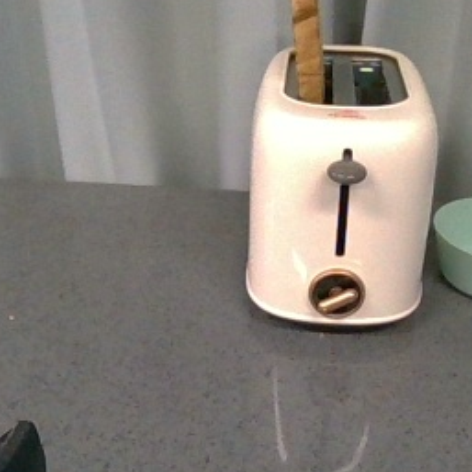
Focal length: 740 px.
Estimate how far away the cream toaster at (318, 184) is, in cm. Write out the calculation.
Actual size ≈ 12.4 cm
Opposite edges: (250, 181), (431, 190)
Size in pixels = √((431 - 250)² + (190 - 181)²) = 181 px
Depth = focal length × actual size / size in pixels = 740 × 12.4 / 181 = 50.7 cm
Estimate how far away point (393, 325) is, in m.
0.568
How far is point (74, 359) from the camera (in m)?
0.528
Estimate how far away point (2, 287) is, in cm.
61.4
